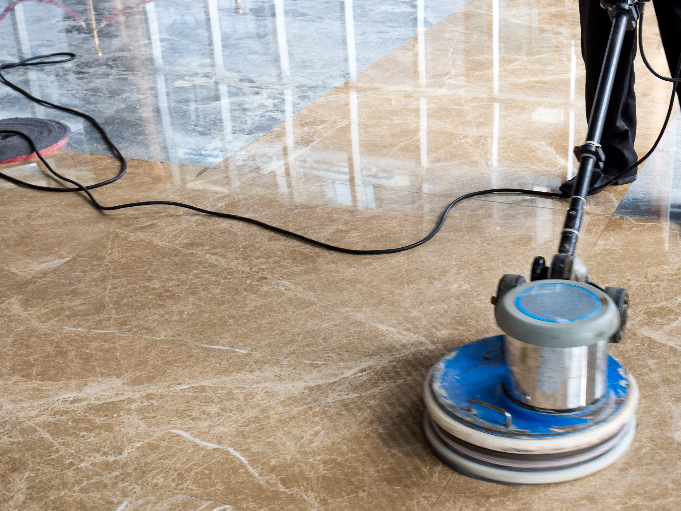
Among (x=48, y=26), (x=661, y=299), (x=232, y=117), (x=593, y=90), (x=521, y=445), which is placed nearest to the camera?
(x=521, y=445)

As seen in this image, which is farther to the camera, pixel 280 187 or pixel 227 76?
pixel 227 76

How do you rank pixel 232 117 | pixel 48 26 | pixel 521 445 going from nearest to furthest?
1. pixel 521 445
2. pixel 232 117
3. pixel 48 26

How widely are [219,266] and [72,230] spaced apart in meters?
0.47

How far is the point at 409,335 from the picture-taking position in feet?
6.01

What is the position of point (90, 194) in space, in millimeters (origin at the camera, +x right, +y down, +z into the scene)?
(-693, -171, 2547)

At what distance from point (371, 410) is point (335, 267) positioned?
1.81 ft

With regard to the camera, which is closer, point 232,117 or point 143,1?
point 232,117

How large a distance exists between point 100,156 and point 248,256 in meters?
0.89

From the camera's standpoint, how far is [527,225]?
2239mm

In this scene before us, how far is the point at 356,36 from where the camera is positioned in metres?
3.81

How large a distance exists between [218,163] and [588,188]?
1138 mm

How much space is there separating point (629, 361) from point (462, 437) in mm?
477

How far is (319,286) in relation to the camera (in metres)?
2.03

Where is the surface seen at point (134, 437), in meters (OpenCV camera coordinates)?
(-0.36, 0.31, 1.60)

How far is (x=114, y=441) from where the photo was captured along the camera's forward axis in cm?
159

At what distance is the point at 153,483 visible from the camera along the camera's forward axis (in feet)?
4.87

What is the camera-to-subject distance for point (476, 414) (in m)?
1.40

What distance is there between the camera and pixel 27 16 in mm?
4390

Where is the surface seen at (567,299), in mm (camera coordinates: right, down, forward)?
(336, 65, 1333)

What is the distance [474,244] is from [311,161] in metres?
0.70

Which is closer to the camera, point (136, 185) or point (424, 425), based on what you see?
point (424, 425)

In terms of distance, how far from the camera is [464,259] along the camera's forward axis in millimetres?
2108
